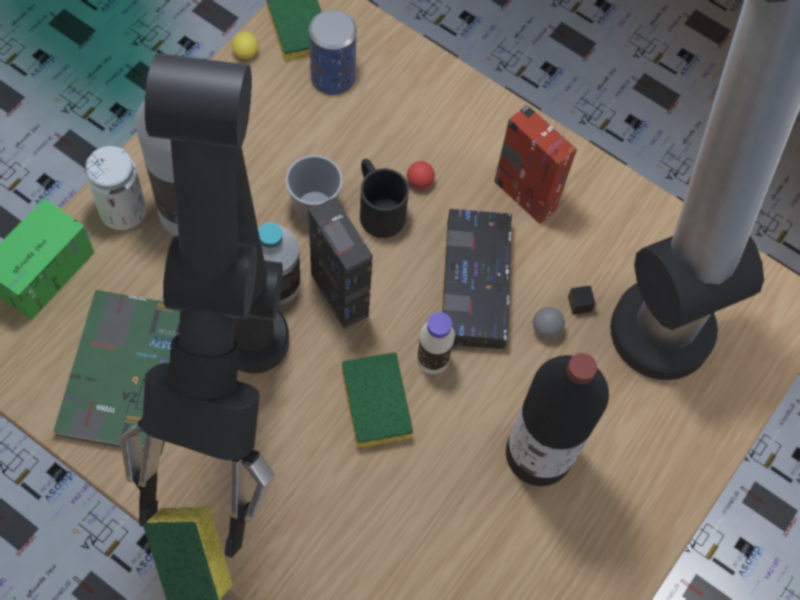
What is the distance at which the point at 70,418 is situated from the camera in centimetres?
158.6

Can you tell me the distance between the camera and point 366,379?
63.69 inches

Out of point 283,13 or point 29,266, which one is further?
point 283,13

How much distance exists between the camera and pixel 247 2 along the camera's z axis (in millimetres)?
2947

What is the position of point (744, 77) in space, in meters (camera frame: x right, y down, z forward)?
(0.327, -0.212, 1.187)

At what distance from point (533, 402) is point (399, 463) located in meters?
0.268

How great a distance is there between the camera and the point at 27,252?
160.9cm

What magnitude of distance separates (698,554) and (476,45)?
1262mm

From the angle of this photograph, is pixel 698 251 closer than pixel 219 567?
No

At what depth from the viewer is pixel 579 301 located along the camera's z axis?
167.7 centimetres

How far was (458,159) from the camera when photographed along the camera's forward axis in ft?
5.876

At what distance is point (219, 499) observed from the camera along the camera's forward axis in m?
1.570

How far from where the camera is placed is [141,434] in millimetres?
1582

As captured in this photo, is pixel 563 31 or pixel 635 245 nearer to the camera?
pixel 635 245

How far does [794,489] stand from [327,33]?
141.4cm

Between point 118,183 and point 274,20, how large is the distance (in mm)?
395

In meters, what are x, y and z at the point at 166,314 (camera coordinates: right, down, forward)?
(-0.309, 0.019, 1.652)
